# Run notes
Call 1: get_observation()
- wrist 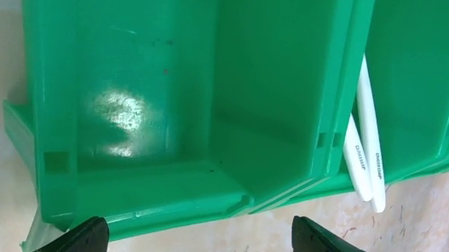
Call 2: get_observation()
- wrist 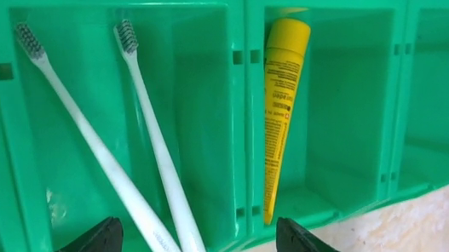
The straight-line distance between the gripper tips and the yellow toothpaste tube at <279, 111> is 5.8in.
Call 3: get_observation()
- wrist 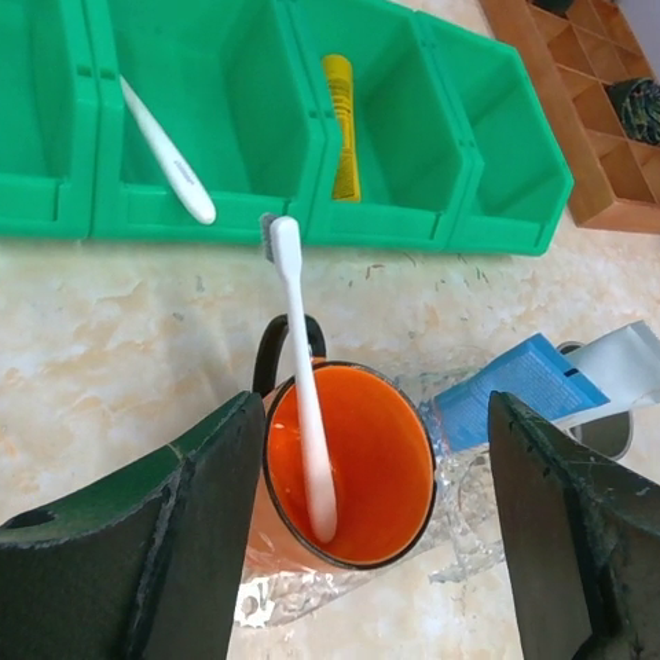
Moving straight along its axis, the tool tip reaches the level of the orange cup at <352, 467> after 2.5in.
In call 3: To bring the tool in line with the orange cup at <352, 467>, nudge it left.
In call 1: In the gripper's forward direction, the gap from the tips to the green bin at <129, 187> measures 1.2in.
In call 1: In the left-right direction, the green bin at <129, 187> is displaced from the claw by 1.3in to the left.
